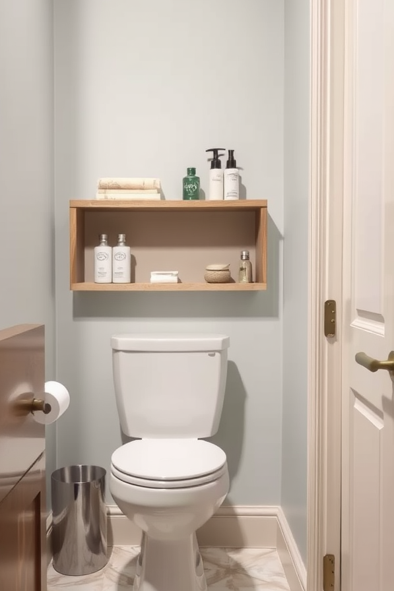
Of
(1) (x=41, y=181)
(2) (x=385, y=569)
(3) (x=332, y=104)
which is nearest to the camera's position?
(2) (x=385, y=569)

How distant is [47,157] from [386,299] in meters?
1.38

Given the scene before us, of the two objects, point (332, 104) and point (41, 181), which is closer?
point (332, 104)

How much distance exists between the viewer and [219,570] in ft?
6.82

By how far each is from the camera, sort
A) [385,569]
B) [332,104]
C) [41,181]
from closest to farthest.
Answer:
[385,569], [332,104], [41,181]

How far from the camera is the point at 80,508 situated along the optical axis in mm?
2029

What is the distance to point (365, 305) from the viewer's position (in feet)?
4.57

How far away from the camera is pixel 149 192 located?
2129mm

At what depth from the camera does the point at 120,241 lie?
85.3 inches

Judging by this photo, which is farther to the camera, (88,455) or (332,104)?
(88,455)

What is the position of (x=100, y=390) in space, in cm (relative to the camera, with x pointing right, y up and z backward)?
(-37, -36, -228)

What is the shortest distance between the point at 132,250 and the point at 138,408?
604 mm

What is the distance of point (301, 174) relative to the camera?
1.83m

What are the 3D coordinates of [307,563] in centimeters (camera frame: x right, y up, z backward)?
(30, -73, -162)

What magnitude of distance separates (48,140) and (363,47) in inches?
46.6

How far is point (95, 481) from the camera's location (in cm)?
207

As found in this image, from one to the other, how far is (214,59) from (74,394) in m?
1.38

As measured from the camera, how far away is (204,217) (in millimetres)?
2277

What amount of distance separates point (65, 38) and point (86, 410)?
1.42 metres

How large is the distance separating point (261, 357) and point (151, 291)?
1.61 feet

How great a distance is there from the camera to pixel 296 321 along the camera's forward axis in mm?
1959

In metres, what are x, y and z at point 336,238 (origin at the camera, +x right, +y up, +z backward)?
(0.36, 0.15, -1.57)

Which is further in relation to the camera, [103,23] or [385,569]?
[103,23]
